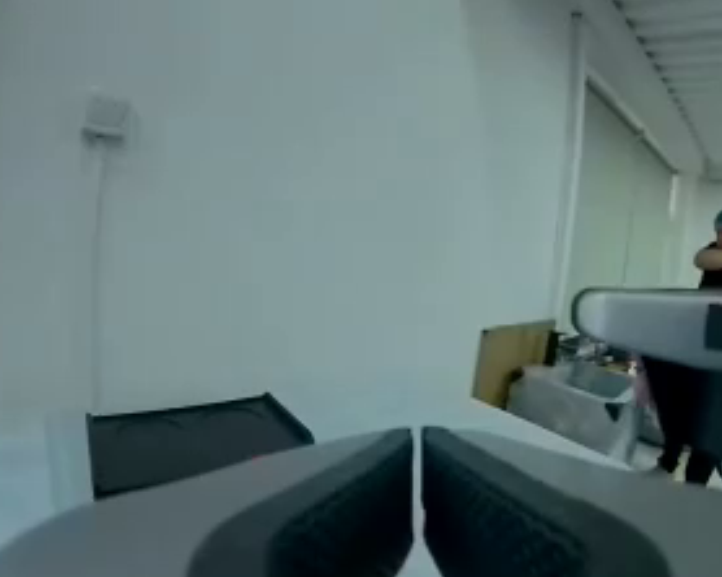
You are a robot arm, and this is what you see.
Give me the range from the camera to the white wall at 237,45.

78.6 centimeters

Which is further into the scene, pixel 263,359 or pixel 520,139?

pixel 520,139

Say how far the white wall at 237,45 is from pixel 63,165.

45.0 centimeters

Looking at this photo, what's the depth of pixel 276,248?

95.5 centimeters

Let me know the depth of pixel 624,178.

263.1 centimeters

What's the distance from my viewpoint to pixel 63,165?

65.8 centimeters

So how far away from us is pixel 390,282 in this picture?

118.5 centimeters

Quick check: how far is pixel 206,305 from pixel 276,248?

21.2 centimeters

